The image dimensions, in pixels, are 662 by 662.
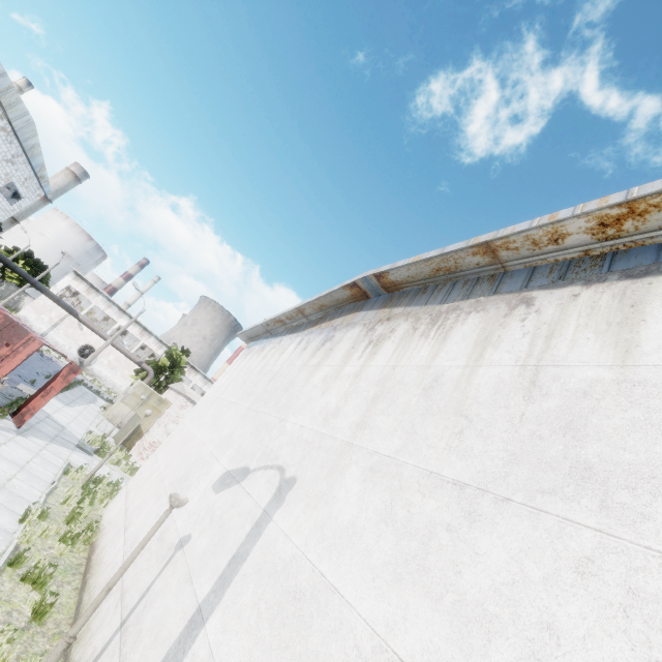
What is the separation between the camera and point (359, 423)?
4758 mm

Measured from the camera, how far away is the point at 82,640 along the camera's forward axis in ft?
19.2

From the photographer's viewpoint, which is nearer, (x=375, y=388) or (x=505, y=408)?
(x=505, y=408)

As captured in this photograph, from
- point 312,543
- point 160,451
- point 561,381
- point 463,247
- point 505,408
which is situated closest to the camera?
point 561,381

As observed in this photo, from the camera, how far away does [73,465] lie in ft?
45.5

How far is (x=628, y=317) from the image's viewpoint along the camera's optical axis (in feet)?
10.0

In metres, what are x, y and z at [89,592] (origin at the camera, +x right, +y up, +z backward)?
(-5.23, -5.66, -7.17)

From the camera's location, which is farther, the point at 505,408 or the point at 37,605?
the point at 37,605

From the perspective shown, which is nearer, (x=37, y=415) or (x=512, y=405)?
(x=512, y=405)

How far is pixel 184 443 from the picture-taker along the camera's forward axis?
10.3m

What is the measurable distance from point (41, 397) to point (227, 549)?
46.7ft

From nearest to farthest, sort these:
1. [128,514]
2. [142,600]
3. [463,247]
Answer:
[463,247], [142,600], [128,514]

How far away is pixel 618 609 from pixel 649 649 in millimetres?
177

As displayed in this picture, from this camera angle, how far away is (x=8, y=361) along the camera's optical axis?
43.4ft

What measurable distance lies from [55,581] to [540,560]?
392 inches

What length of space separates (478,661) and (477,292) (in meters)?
4.20

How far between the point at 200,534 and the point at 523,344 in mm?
5841

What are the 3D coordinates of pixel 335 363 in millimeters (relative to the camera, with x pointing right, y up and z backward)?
(95, -666, -6766)

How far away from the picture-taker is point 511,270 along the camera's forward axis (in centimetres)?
484

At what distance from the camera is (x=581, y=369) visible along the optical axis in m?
3.01

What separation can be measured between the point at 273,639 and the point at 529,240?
5345mm

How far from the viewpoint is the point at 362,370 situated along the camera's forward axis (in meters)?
5.79

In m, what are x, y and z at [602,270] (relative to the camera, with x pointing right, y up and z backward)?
(3.01, 0.67, -3.67)
